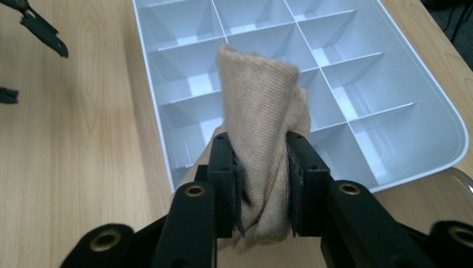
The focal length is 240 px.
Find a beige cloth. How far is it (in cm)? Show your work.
Pixel: (264, 101)
Endpoints: (257, 243), (265, 58)
Apparent size = sqrt((265 - 257)^2 + (243 - 58)^2) = 185 px
Physical size: about 6.0 cm
Distance from the camera = focal length * physical size / apparent size = 240 * 6.0 / 185 = 7.8 cm
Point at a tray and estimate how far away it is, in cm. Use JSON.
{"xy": [389, 135], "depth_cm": 26.4}
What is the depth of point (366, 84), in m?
0.281
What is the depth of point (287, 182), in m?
0.084
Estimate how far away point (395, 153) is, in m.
0.259
